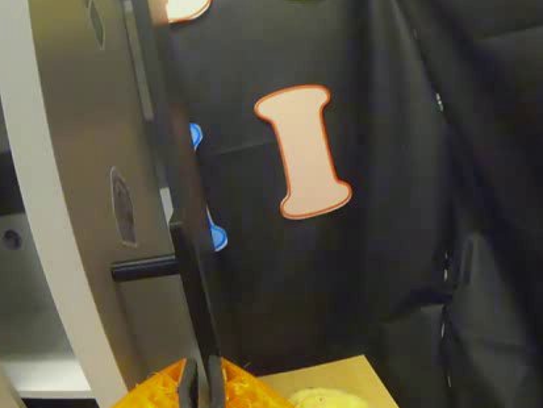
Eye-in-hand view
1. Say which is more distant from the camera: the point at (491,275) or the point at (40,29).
the point at (491,275)
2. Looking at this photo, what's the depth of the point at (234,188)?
888 mm
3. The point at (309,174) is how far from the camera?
917 mm
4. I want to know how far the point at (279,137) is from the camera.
894 mm
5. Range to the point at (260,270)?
930 mm
